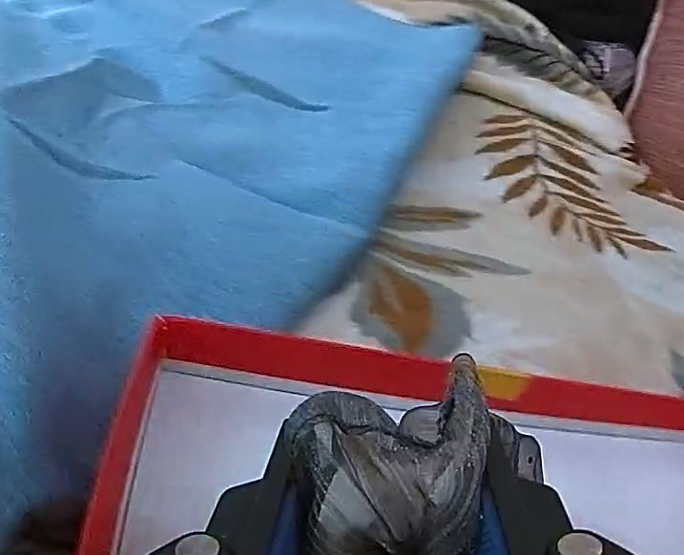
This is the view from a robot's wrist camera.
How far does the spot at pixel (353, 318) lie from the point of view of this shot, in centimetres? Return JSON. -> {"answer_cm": 25.9}
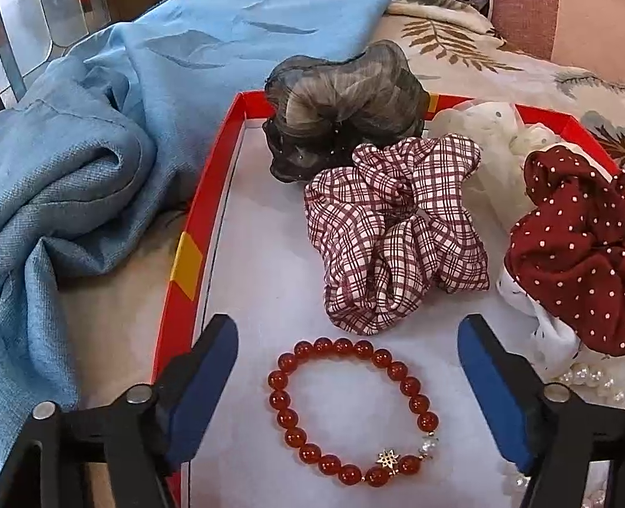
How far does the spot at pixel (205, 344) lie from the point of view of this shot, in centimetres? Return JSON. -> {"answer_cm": 9.8}
